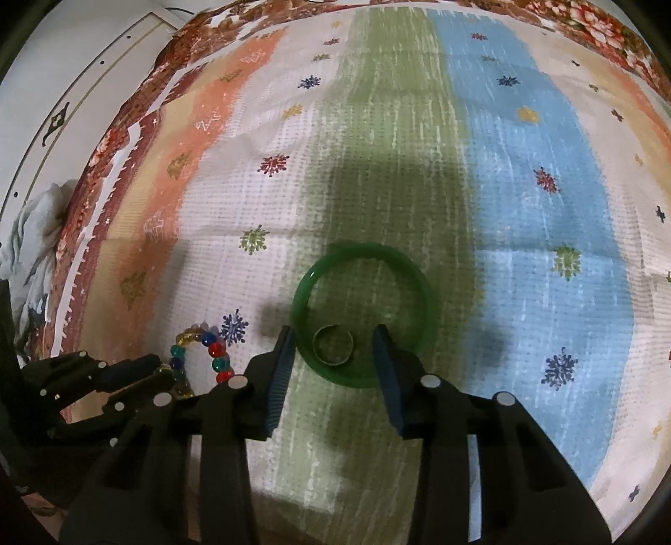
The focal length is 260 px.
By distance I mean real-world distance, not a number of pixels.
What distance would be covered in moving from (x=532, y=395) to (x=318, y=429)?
0.113 meters

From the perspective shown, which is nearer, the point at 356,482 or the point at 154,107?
the point at 356,482

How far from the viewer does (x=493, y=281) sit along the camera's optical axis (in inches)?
4.47

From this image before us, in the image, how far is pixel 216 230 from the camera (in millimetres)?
173

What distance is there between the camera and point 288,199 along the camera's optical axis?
162 mm

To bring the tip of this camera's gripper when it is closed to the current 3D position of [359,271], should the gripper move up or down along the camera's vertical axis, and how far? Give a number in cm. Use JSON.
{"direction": "up", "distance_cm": 3.7}

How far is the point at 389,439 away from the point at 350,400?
2.9 centimetres

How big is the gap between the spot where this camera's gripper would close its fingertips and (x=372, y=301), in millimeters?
27

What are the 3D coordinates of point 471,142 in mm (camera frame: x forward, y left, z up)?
(138, -90, 85)

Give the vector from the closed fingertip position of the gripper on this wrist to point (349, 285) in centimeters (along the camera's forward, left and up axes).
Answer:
(0.6, -0.6, 2.9)

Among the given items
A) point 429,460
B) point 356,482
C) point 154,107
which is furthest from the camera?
point 154,107

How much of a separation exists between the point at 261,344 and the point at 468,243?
0.415ft

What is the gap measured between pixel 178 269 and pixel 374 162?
164 millimetres

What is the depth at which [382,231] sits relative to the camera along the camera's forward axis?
0.139 metres

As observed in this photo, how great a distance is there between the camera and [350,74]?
19.1cm

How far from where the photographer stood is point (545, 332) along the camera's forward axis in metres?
0.097

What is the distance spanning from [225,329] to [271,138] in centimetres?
15.0

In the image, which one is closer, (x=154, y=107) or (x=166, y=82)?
(x=154, y=107)

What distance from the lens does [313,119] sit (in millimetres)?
180

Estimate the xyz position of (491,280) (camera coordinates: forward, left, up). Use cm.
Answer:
(11.4, -7.9, -0.5)

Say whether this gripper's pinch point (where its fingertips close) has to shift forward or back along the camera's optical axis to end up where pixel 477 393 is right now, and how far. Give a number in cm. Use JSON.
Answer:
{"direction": "back", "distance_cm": 2.9}

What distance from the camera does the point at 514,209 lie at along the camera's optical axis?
0.119 metres

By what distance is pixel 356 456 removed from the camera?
0.349 ft

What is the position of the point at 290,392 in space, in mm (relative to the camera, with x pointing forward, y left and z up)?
(125, 24, -65)

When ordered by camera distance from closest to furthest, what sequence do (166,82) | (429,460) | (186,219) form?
(429,460), (186,219), (166,82)

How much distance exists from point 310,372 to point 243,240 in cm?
9.4

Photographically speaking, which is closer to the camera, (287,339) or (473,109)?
(287,339)
